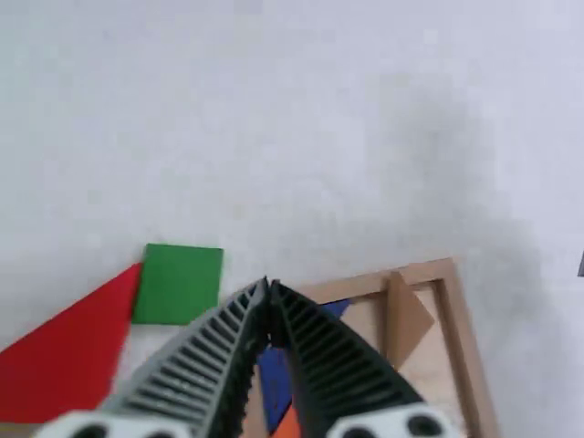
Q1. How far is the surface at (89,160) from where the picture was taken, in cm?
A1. 20.4 centimetres

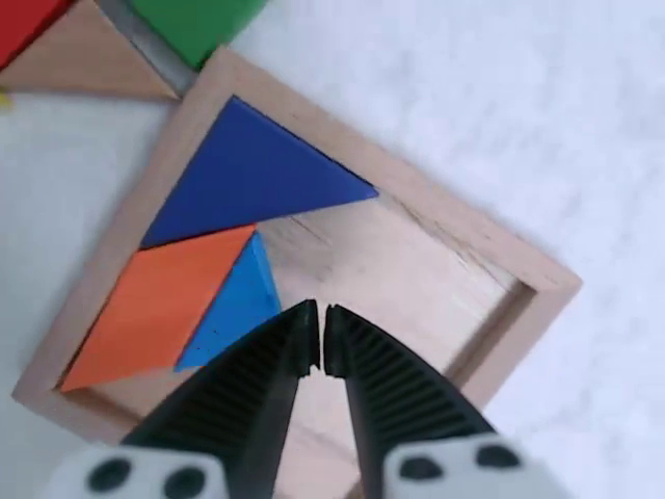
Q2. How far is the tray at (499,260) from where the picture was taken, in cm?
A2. 13.4 centimetres

